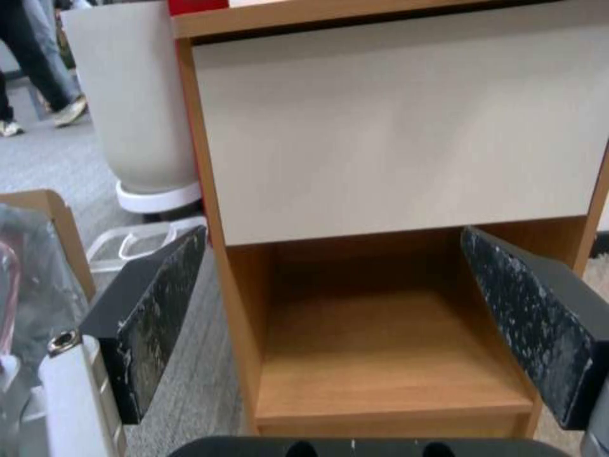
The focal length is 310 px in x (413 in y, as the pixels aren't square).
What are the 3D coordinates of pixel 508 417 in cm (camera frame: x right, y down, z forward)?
(27.5, 19.2, 41.5)

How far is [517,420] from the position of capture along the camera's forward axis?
1.363ft

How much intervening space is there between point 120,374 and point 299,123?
0.217m

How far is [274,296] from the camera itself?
1.949 ft

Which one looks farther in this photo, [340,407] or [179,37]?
[340,407]

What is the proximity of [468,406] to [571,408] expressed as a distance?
0.395 m

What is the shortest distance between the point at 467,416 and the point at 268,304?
0.326m

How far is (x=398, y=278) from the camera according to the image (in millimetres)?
607

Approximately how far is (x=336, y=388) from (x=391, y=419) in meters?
0.079

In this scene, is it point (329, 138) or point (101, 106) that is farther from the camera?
point (101, 106)

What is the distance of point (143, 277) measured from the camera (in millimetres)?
91

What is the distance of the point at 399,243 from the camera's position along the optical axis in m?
0.658

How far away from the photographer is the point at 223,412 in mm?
510

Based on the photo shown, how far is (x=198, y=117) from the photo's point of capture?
0.264m

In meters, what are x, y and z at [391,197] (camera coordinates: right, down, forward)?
(0.082, -0.021, 0.294)

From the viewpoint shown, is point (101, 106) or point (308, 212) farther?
point (101, 106)

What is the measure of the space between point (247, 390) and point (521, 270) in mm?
366

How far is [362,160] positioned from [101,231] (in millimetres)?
1061

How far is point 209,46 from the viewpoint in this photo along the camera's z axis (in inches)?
9.62

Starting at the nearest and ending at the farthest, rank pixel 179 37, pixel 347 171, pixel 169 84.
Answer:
pixel 179 37, pixel 347 171, pixel 169 84

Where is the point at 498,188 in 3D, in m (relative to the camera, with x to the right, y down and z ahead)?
(0.181, -0.027, 0.288)

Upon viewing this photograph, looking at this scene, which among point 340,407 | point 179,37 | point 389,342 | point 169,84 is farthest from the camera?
point 169,84

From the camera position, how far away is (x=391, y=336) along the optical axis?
506mm
